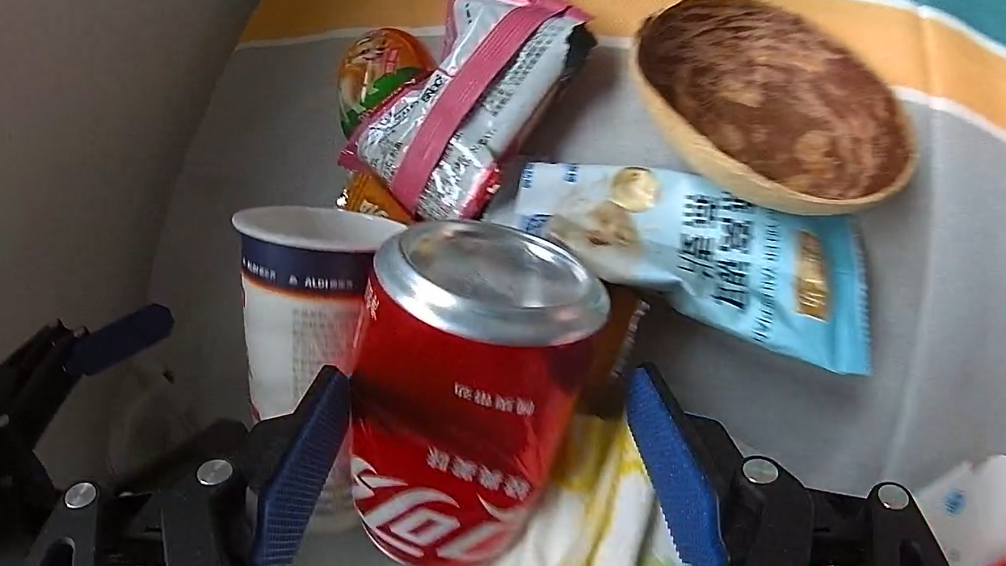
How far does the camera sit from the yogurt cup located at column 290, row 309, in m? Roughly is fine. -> 0.12 meters
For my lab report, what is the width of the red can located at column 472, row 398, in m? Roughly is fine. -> 0.05 meters
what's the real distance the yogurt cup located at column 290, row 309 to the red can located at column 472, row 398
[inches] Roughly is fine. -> 2 inches
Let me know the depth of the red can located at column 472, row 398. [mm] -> 102 millimeters
